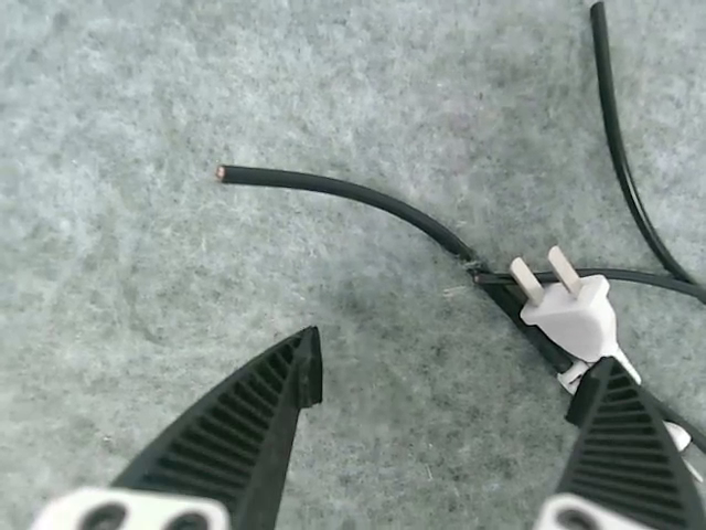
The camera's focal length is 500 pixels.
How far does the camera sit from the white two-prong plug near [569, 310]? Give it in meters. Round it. approx. 0.14 meters
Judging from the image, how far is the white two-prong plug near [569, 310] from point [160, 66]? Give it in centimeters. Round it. approx. 14 centimeters
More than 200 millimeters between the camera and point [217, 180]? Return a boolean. false
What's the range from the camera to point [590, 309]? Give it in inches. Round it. approx. 5 inches
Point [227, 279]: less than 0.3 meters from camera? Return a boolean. true
